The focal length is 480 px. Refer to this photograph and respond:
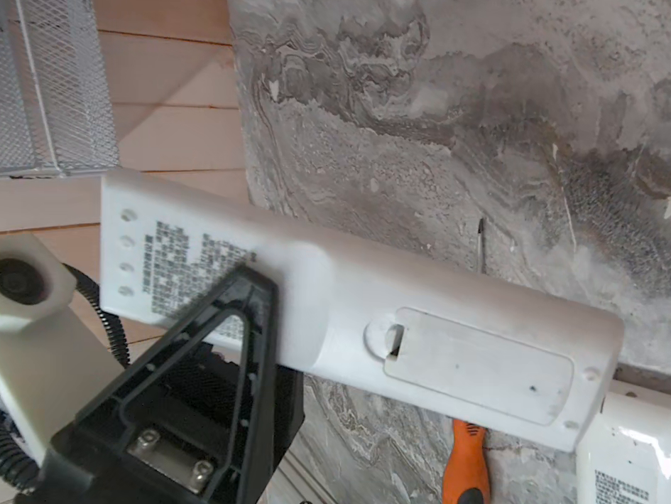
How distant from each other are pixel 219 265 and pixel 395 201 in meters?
0.192

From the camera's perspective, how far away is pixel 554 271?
22.7 centimetres

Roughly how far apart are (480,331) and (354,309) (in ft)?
0.137

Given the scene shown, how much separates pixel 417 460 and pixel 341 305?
0.827 ft

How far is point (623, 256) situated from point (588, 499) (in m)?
0.112

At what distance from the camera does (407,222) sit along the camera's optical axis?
1.080ft

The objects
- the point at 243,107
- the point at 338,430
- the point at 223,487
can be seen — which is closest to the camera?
the point at 223,487

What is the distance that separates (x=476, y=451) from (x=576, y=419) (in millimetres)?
151

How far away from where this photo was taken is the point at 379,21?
32.7 centimetres

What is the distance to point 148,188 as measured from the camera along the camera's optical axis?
172 millimetres

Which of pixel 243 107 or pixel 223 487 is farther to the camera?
pixel 243 107

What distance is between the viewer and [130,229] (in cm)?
17.5

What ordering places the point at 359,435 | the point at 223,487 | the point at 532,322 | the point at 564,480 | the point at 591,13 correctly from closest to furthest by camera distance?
1. the point at 532,322
2. the point at 223,487
3. the point at 591,13
4. the point at 564,480
5. the point at 359,435

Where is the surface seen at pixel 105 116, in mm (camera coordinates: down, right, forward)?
(-108, -194, 472)

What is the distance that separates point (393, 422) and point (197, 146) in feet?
1.331

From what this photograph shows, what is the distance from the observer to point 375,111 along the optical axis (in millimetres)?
345

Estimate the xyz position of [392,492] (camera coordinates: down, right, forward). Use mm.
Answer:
(198, 50, 402)

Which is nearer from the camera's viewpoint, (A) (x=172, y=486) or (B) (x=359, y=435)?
(A) (x=172, y=486)

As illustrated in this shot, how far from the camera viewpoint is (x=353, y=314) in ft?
0.518

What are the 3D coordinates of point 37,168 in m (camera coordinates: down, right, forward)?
(-0.063, -0.244, 0.464)

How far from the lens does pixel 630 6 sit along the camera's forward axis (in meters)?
0.181

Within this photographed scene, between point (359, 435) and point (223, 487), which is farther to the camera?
point (359, 435)

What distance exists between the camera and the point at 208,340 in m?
0.175
